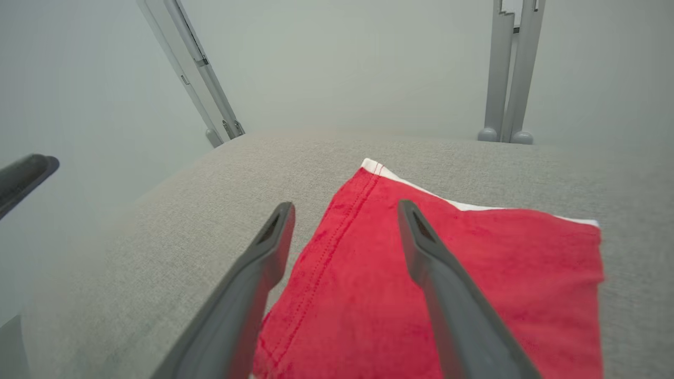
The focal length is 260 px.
As far as I can tell, the surface at (110, 181) is 85.7 centimeters from the camera.
Relative to the camera, the surface at (518, 36) is deeper than the surface at (205, 273) by 20.6 centimeters.
The surface at (266, 89) appears at a camera distance of 93.8 centimeters.
